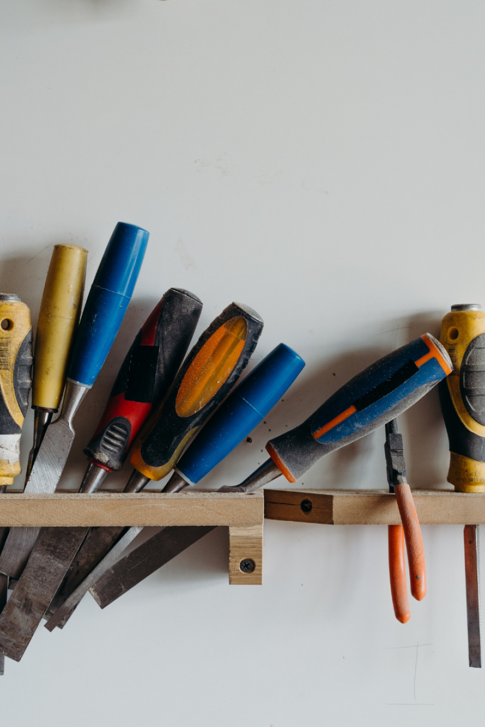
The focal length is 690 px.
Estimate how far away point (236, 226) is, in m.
0.635
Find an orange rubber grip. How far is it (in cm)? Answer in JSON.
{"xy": [411, 540], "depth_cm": 53.6}
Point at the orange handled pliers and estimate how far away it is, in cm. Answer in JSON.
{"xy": [403, 531], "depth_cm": 56.4}
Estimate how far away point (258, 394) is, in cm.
56.4
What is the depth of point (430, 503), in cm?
57.1
